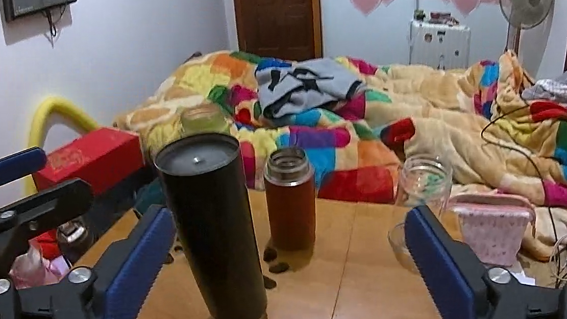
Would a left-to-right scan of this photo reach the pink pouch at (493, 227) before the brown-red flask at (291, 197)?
No
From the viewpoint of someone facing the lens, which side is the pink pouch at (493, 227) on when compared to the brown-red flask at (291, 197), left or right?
Left
